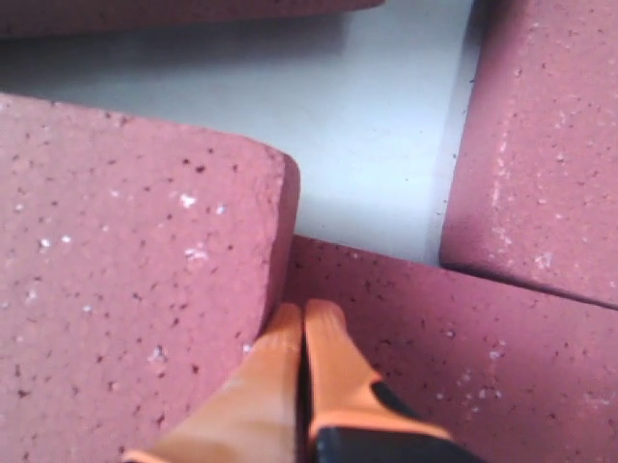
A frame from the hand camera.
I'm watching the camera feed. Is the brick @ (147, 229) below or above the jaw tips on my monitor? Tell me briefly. In the camera image, the brick @ (147, 229) is above the jaw tips.
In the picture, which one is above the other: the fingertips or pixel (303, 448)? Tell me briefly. In the picture, the fingertips are above pixel (303, 448).
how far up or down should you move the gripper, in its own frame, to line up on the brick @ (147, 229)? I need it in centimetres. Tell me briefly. Estimate: 3.3 centimetres up.
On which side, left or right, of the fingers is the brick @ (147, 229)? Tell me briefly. The brick @ (147, 229)? left.
